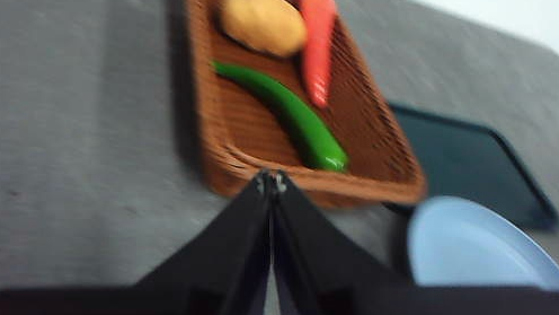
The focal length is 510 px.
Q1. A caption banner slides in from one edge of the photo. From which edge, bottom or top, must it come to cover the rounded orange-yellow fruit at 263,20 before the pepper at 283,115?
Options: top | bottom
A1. top

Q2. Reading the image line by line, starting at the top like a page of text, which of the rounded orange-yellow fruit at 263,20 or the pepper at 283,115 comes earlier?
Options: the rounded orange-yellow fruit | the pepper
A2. the rounded orange-yellow fruit

